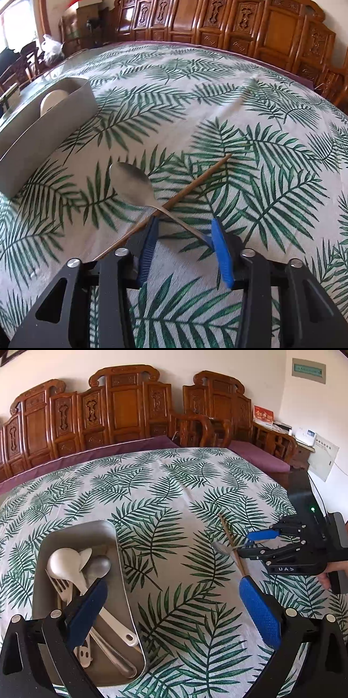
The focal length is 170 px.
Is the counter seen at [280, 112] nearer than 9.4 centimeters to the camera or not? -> no
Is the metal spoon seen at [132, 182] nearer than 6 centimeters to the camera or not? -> no
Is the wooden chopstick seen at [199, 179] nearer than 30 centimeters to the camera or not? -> yes
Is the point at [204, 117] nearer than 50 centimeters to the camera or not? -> yes
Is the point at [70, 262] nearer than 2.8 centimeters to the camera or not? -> no
